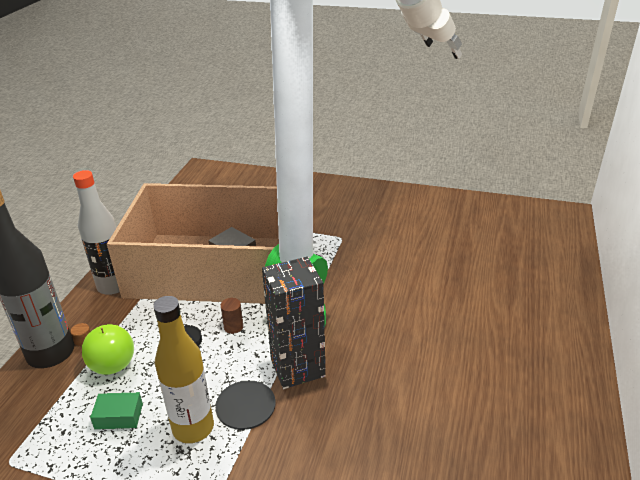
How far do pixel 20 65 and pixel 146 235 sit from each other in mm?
3638

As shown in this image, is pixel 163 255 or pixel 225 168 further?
pixel 225 168

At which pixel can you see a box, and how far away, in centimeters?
(295, 321), 86.9 centimeters

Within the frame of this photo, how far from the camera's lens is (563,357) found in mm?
980

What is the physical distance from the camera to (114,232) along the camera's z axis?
107.4cm

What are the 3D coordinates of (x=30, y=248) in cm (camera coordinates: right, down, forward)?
(-41.6, 1.2, 89.5)

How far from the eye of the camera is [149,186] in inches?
47.37

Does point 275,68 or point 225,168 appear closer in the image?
point 275,68

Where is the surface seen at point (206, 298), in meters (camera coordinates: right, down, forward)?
(-0.200, 0.103, 1.100)

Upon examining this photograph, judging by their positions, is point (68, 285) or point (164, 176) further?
point (164, 176)

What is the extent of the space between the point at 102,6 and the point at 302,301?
5294mm

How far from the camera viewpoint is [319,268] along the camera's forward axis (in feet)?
3.179

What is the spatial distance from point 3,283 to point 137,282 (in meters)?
0.245

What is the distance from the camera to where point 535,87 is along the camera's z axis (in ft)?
12.181

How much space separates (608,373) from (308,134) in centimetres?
58.3

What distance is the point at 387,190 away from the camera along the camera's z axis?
1.399m

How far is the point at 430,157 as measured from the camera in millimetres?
3039

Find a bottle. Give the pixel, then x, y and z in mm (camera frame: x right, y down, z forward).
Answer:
(181, 375), at (-175, 171, 785)

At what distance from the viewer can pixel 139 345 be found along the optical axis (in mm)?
1020
